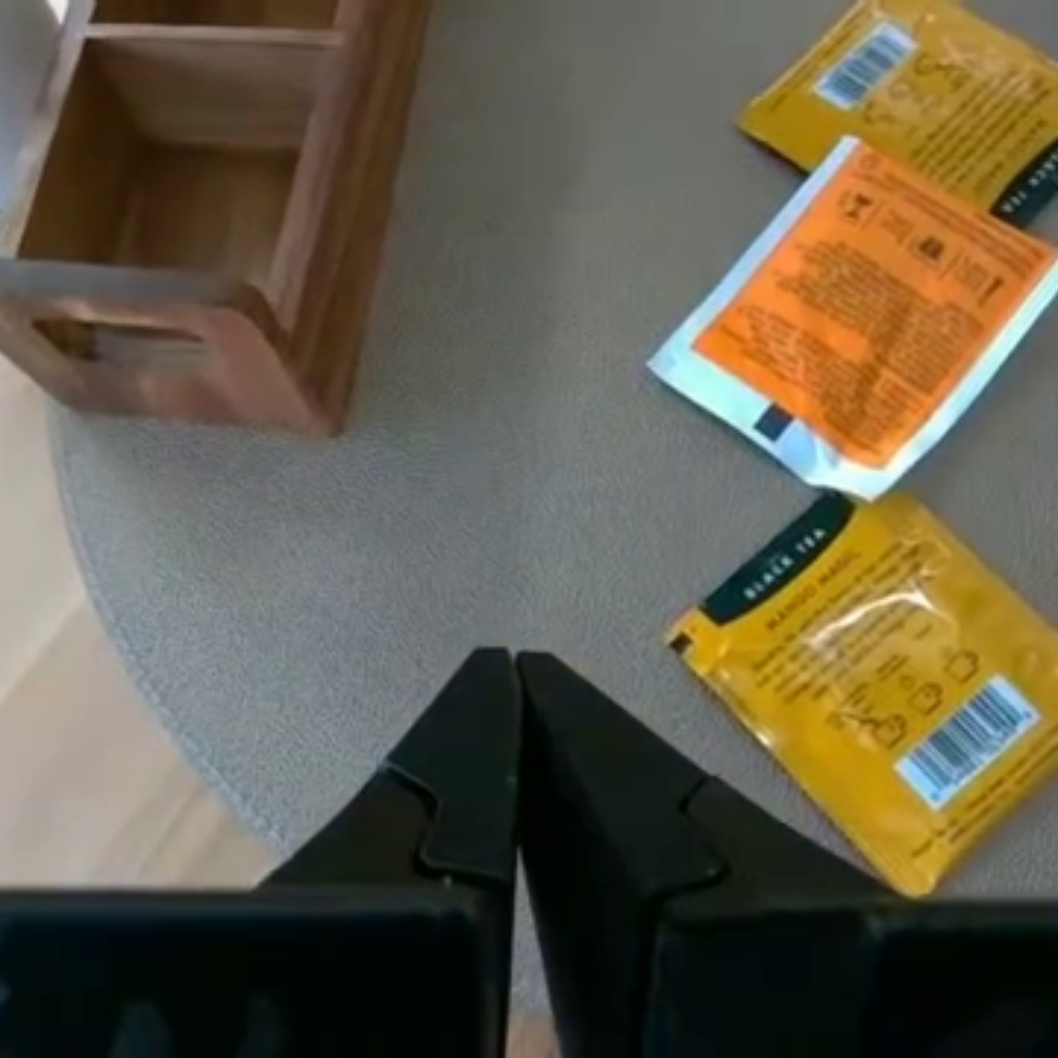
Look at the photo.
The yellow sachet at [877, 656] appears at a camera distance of 22 cm.
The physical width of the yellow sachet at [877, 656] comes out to 8 cm.
